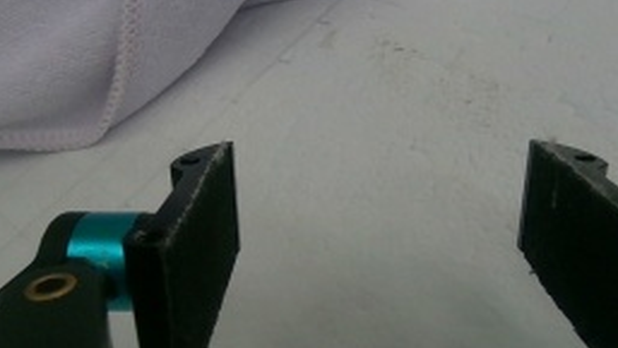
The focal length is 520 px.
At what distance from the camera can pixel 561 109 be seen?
5.90 inches

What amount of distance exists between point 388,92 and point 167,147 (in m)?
0.071

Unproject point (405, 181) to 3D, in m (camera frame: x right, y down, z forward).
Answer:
(0.027, 0.002, 0.143)

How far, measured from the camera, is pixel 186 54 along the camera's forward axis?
0.574ft

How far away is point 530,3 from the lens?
181 mm

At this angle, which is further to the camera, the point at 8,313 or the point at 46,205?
the point at 46,205

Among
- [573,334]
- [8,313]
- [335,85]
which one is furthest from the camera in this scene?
[335,85]

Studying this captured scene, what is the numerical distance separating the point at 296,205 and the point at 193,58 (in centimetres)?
6.9

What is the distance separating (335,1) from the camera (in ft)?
0.651

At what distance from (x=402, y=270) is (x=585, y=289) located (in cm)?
5.7

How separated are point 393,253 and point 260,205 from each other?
0.128 feet

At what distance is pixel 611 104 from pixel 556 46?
0.029 metres

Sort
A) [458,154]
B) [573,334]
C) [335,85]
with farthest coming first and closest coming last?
[335,85], [458,154], [573,334]

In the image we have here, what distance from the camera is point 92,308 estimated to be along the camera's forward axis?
0.064 m

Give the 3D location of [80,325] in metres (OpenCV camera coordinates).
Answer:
(-0.026, 0.017, 0.062)

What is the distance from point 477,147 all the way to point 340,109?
0.043 meters

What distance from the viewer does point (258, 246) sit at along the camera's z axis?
13.8 centimetres

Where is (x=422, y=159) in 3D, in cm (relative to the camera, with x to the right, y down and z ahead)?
(3.2, -0.4, 14.7)

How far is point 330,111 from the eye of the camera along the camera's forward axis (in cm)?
16.3

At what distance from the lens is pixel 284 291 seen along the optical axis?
129mm

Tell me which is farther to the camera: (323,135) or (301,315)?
(323,135)

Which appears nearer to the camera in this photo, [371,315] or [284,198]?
[371,315]

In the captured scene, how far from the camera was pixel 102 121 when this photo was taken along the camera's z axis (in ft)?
0.560
